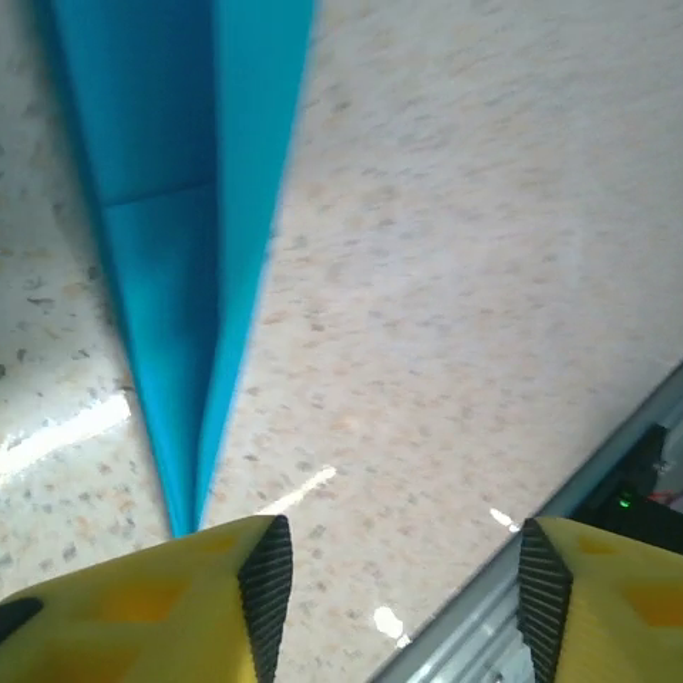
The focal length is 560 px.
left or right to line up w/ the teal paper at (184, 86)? Confirmed: left.
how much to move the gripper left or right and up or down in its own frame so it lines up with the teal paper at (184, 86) The gripper should go 0.045 m to the left and 0.068 m up.
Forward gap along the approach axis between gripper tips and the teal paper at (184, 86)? I'd say 0.054 m.
